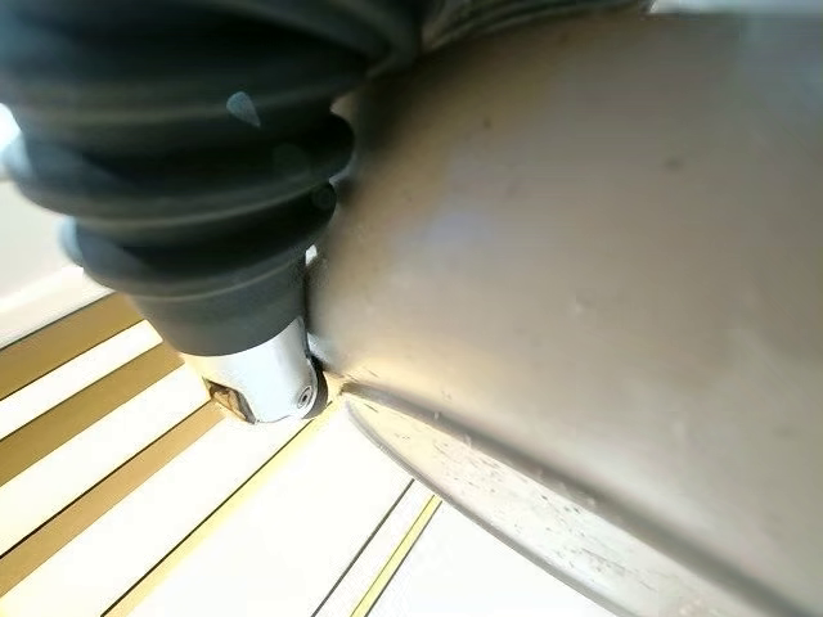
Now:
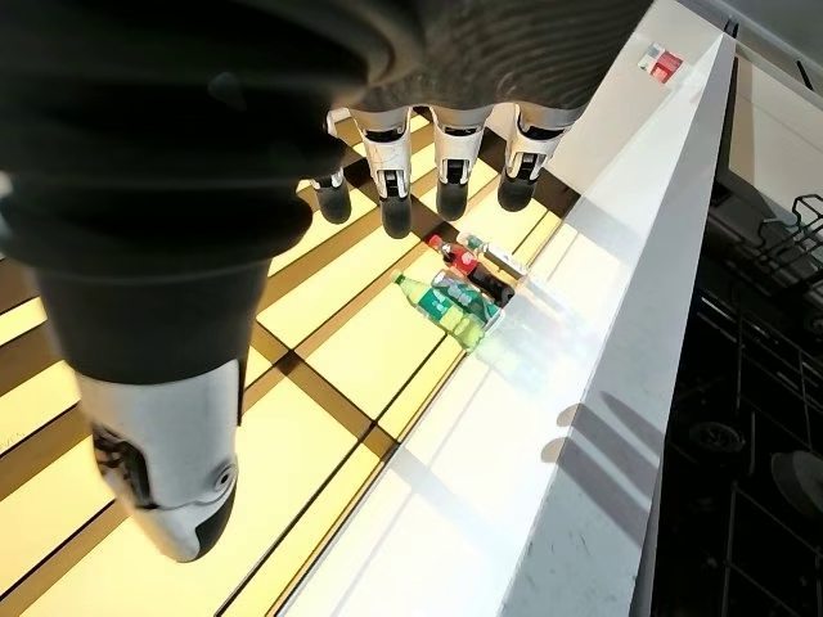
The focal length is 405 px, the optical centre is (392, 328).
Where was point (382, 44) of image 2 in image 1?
on the gripper
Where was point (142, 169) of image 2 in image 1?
on the gripper
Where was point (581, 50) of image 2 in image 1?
moved
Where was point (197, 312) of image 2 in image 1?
on the gripper
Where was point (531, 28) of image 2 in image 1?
moved
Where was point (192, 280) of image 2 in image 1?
on the gripper
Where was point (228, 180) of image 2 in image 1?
on the gripper
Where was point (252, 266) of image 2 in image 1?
on the gripper
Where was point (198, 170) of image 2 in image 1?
on the gripper
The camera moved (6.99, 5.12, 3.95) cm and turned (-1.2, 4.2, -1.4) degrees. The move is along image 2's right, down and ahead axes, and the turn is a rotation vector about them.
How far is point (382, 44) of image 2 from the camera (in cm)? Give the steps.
Same point in image 1: it moves with the camera, so can't triangulate
Depth by eye ≈ 6.5 cm
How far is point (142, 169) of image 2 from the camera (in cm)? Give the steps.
Same point in image 1: it moves with the camera, so can't triangulate
Depth by eye ≈ 5.3 cm
